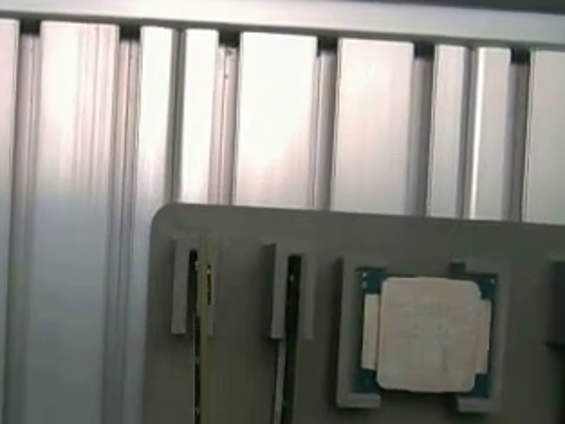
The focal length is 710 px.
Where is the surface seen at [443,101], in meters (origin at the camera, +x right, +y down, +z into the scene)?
(0.064, -0.044, 0.311)

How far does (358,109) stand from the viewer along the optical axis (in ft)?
0.996

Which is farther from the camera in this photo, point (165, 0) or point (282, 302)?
point (165, 0)

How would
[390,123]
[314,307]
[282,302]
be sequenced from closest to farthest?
[282,302]
[314,307]
[390,123]

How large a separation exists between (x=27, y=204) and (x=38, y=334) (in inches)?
2.06

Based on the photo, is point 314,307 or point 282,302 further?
point 314,307

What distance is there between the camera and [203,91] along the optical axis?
0.293 meters

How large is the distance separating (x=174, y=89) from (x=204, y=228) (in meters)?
0.059

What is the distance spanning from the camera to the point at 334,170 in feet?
0.979

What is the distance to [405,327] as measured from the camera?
0.274m

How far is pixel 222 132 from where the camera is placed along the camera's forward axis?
0.962 feet

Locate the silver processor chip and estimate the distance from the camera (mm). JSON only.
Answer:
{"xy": [426, 336], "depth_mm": 275}

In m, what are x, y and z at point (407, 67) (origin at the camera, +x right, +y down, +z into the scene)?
(0.049, -0.058, 0.309)

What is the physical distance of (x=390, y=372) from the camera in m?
0.271

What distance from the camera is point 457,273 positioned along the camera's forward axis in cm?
28.4

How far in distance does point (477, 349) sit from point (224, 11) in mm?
166

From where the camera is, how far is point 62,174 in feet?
0.916

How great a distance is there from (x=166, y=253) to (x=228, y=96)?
0.070m
